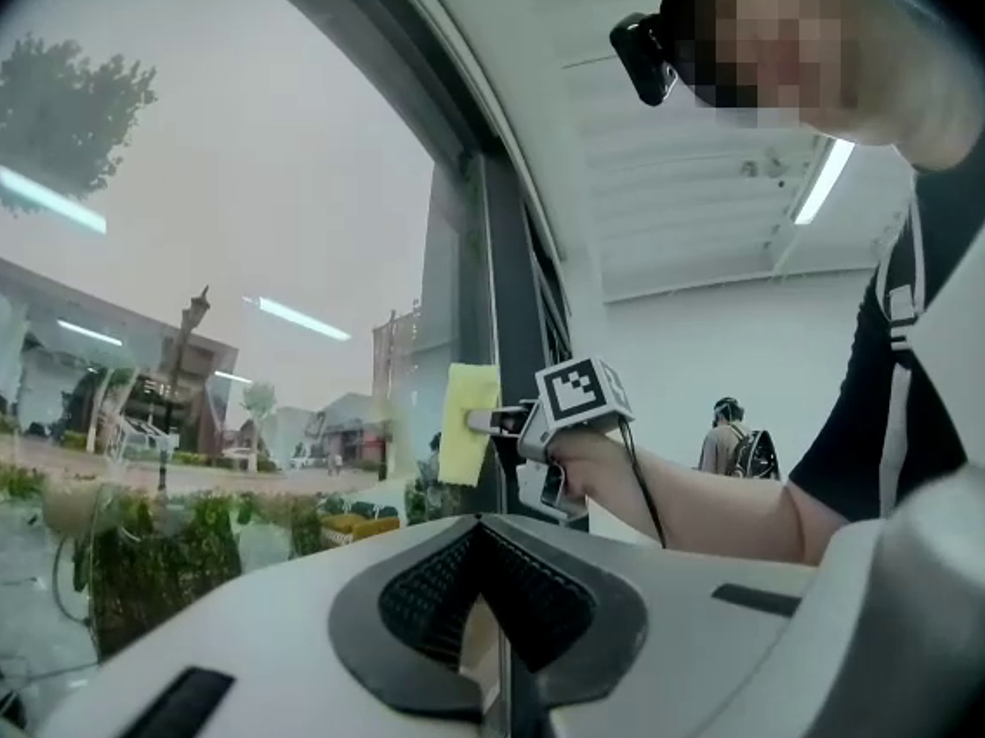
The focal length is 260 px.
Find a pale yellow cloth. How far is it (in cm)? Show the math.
Pixel: (475, 384)
Opposite edges: (458, 483), (477, 365)
Apparent size = √((477 − 458)² + (483 − 365)²) = 120 px
Actual size ≈ 16.0 cm
Depth = focal length × actual size ÷ apparent size = 260 × 16.0 ÷ 120 = 34.7 cm
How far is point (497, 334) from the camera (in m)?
0.68
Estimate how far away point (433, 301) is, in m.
0.70
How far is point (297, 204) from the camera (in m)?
0.38
